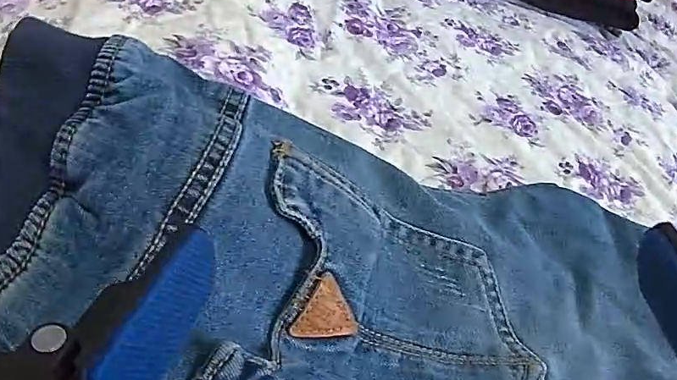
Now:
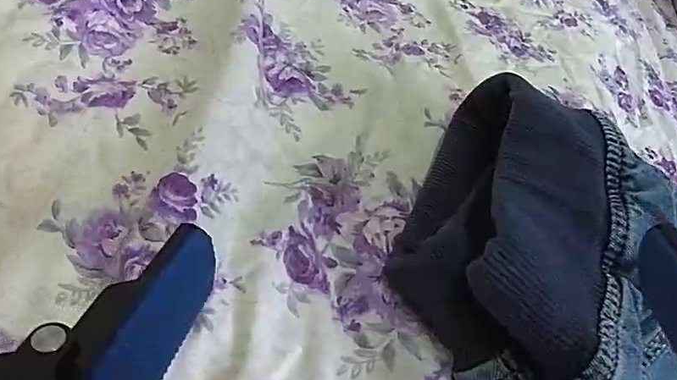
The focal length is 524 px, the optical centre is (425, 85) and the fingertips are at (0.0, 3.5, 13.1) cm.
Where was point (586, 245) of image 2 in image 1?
[34, 167]
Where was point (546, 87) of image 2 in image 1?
[169, 35]
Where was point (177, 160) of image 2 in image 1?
out of view
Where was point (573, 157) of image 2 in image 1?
[39, 79]
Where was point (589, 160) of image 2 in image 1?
[59, 80]
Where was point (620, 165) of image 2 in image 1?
[106, 81]
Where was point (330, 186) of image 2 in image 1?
out of view
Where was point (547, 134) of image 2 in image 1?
[21, 64]
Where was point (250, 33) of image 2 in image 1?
out of view
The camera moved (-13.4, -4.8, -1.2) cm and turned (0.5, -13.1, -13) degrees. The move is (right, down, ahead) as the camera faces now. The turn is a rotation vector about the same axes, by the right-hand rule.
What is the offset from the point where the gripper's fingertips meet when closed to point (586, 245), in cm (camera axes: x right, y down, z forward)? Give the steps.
Match in image 1: (34, 167)
Lens distortion: too large to triangulate
Depth by eye ≈ 14.8 cm
Right of the camera ≈ 4.9 cm
Down from the camera ≈ 4.9 cm
Offset = (right, down, depth) − fingertips = (4.9, 4.9, 14.8) − (0.0, 3.5, 13.1) = (4.9, 1.4, 1.7) cm
Is that point where the fingertips would close? maybe
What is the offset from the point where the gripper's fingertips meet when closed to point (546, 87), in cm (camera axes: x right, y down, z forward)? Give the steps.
Match in image 1: (169, 35)
Lens distortion: too large to triangulate
Depth by eye ≈ 29.1 cm
Right of the camera ≈ 6.9 cm
Down from the camera ≈ 0.1 cm
Offset = (right, down, depth) − fingertips = (6.9, 0.1, 29.1) − (0.0, 3.5, 13.1) = (6.9, -3.4, 16.0) cm
Is that point where the fingertips would close? no
